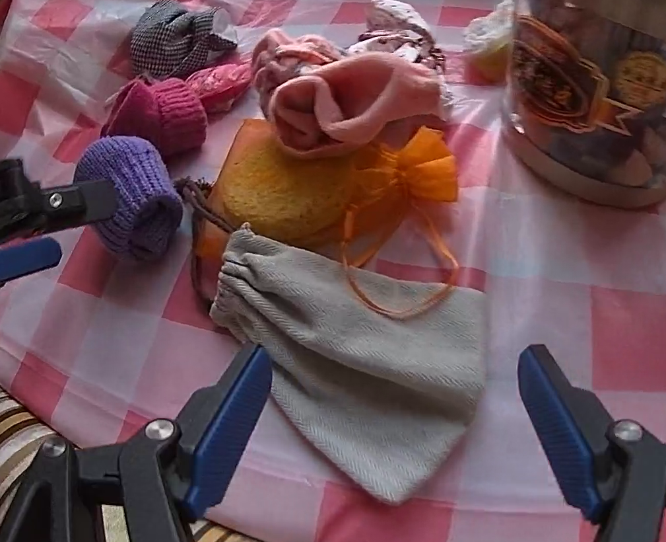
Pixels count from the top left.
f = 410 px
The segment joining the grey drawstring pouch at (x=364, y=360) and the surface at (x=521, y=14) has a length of 7.3 in.
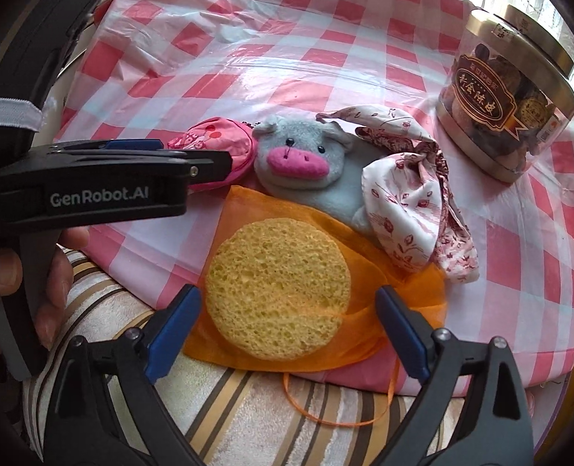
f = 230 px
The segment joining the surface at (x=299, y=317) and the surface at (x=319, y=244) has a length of 1.5 in.
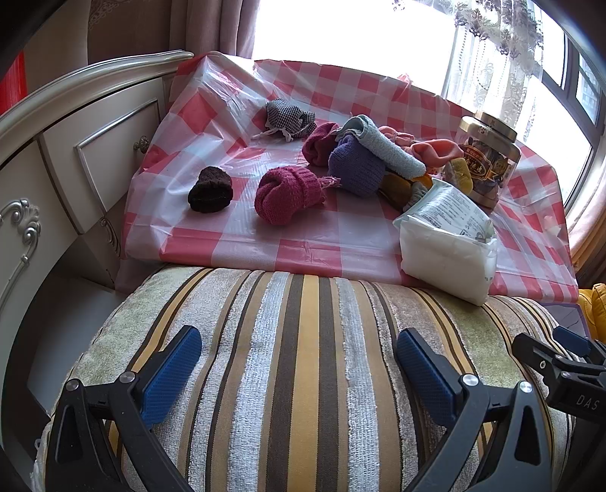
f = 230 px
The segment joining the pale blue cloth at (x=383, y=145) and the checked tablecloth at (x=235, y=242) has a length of 7.3 in.
